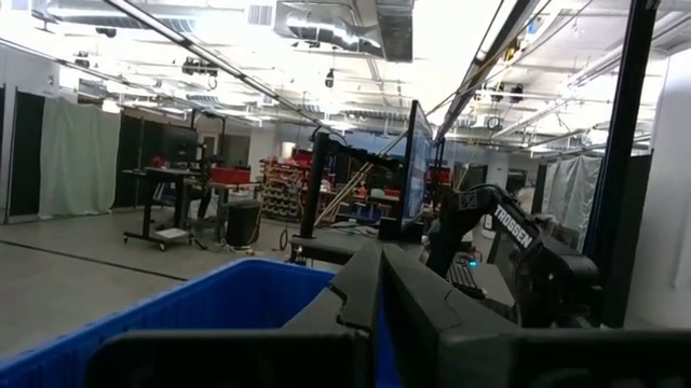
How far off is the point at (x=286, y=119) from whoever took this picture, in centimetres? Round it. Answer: Roughly 615 cm.
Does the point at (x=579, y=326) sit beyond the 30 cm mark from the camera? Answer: Yes.
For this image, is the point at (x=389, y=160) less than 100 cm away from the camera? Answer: No.
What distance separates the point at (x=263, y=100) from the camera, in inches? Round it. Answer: Roughly 240 in.
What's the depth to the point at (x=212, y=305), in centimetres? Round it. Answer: Roughly 62 cm.
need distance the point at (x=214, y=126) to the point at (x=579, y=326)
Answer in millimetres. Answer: Roughly 6343 mm.
